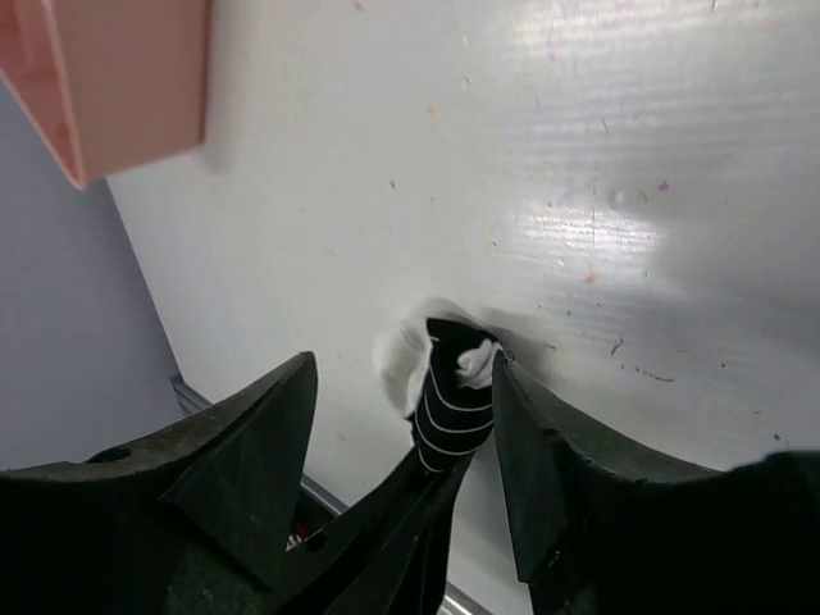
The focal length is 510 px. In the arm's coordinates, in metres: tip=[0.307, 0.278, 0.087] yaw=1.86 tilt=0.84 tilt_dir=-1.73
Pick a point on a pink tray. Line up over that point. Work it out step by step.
Pink tray: at (104, 73)
Spot straight below the gripper: (550, 279)
Gap right in the image ≈ -0.238 m
Gap up in the image ≈ 0.062 m
Image right, in the arm's axes = (cos(yaw), sin(yaw)) = (cos(1.86), sin(1.86)) = (-0.285, 0.958)
Image up, in the arm's axes = (-sin(yaw), cos(yaw)) = (-0.958, -0.285)
Move = gap right × image right + gap up × image up = -0.238 × (-0.285, 0.958) + 0.062 × (-0.958, -0.285) = (0.008, -0.246) m
New position = tip + move = (0.307, 0.278) + (0.008, -0.246) = (0.315, 0.032) m
Length of the move = √(0.008² + (-0.246)²) = 0.246 m
Lined up already (within 0.02 m)? 0.246 ≥ 0.02, so no
